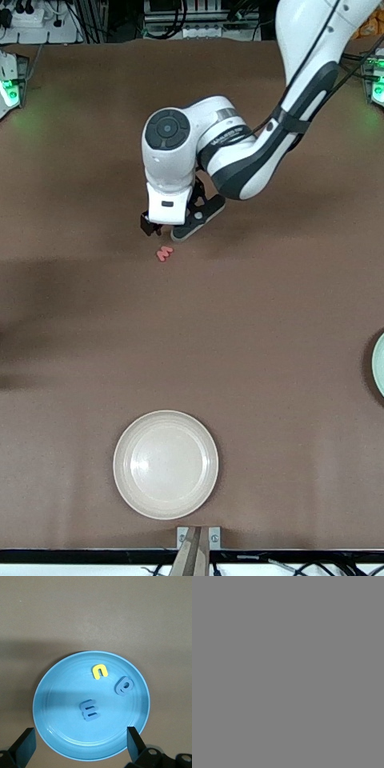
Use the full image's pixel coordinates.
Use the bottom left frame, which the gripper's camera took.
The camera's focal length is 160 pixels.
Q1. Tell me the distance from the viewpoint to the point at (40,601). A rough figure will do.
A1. It's about 24 centimeters away.

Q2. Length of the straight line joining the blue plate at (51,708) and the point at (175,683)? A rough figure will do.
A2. Roughly 24 centimeters in a straight line.

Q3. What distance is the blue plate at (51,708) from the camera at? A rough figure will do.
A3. I'd estimate 26 centimeters.

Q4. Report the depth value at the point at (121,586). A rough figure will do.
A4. The point at (121,586) sits about 25 centimeters away.

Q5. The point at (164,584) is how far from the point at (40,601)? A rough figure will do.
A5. Approximately 21 centimeters.

